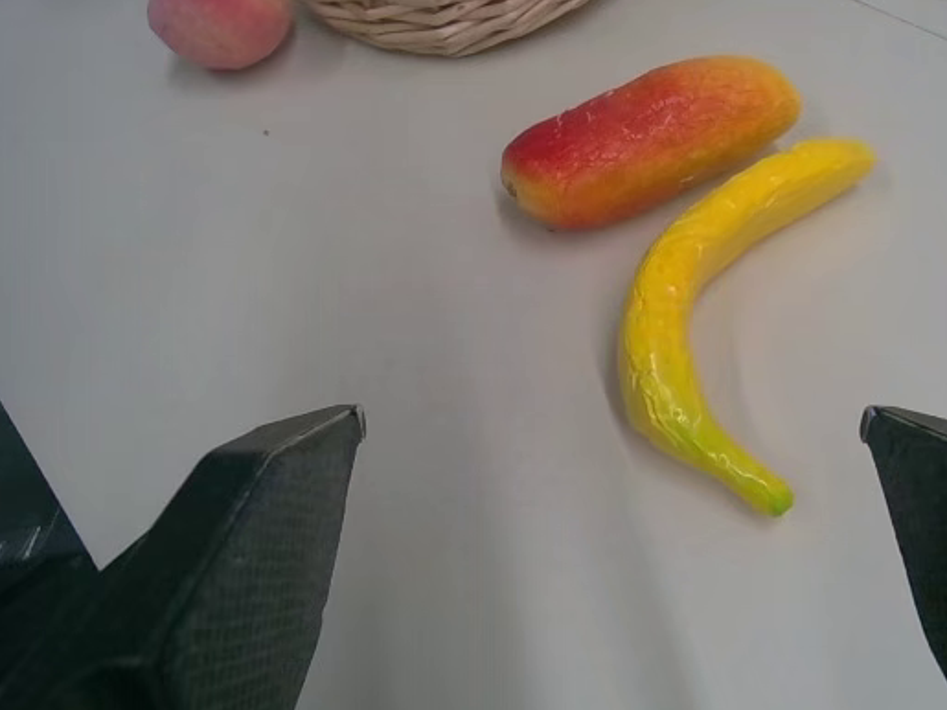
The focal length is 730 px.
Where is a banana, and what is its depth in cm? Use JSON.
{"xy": [662, 315], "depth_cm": 22.2}
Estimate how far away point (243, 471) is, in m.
0.070
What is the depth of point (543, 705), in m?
0.193
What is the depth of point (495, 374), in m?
0.250
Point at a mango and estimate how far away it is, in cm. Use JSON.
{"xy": [651, 137], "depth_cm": 25.6}
